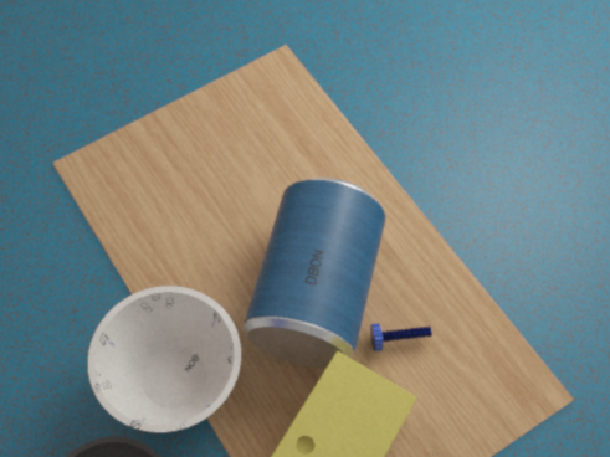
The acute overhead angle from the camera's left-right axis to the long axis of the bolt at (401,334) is 8°.
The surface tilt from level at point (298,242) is 22°.
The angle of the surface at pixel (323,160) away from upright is 90°.
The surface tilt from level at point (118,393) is 64°.
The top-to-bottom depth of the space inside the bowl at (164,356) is 4.5cm.
